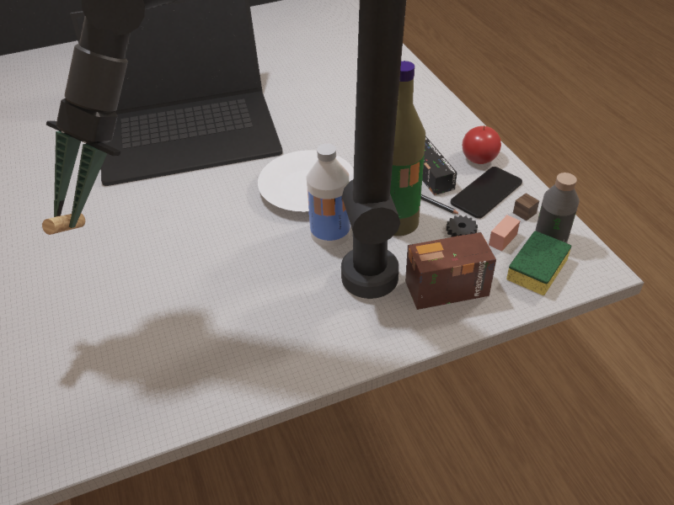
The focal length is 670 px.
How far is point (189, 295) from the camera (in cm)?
106.6
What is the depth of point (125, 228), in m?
1.185
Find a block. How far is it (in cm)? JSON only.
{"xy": [504, 232], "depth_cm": 110.3}
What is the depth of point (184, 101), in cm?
144.9
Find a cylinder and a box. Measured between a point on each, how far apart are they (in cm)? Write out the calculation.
Cylinder: pixel (61, 224), depth ≈ 87.1 cm
Box: pixel (449, 270), depth ≈ 98.4 cm
Difference in the image plane ≈ 52.7 cm
Depth difference = 98.4 - 87.1 = 11.3 cm
Straight-line distance = sqrt(difference in the image plane^2 + depth difference^2) = sqrt(52.7^2 + 11.3^2) = 53.9 cm
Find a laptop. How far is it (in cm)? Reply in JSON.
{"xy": [189, 93], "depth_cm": 144.3}
